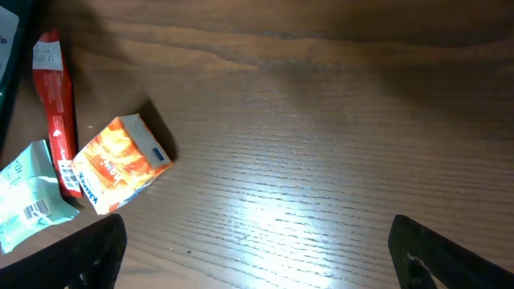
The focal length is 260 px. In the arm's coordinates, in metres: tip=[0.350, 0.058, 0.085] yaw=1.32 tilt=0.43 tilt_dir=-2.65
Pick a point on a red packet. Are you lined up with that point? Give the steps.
Red packet: pixel (52, 80)
Going straight down, the gripper lands at: (295, 177)
Gap right in the picture ≈ -0.214 m
Gap up in the picture ≈ 0.072 m
Picture right, in the arm's axes = (cos(yaw), sin(yaw)) = (cos(1.32), sin(1.32)) = (0.248, 0.969)
Picture up, in the arm's axes = (-sin(yaw), cos(yaw)) = (-0.969, 0.248)
Move = gap right * picture right + gap up * picture up = -0.214 * (0.248, 0.969) + 0.072 * (-0.969, 0.248) = (-0.123, -0.190) m
Target = tip + move = (0.350, 0.058) + (-0.123, -0.190) = (0.227, -0.132) m
Length of the move = sqrt((-0.123)^2 + (-0.190)^2) = 0.226 m
Lined up (within 0.02 m)? 0.226 >= 0.02, so no
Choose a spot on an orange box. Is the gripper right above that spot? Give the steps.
Orange box: pixel (118, 164)
Going straight down, the gripper lands at: (295, 177)
Gap right in the picture ≈ -0.128 m
Gap up in the picture ≈ 0.007 m
Picture right, in the arm's axes = (cos(yaw), sin(yaw)) = (cos(1.32), sin(1.32)) = (0.248, 0.969)
Picture up, in the arm's axes = (-sin(yaw), cos(yaw)) = (-0.969, 0.248)
Move = gap right * picture right + gap up * picture up = -0.128 * (0.248, 0.969) + 0.007 * (-0.969, 0.248) = (-0.039, -0.122) m
Target = tip + move = (0.350, 0.058) + (-0.039, -0.122) = (0.311, -0.064) m
Length of the move = sqrt((-0.039)^2 + (-0.122)^2) = 0.128 m
Lined up (within 0.02 m)? 0.128 >= 0.02, so no
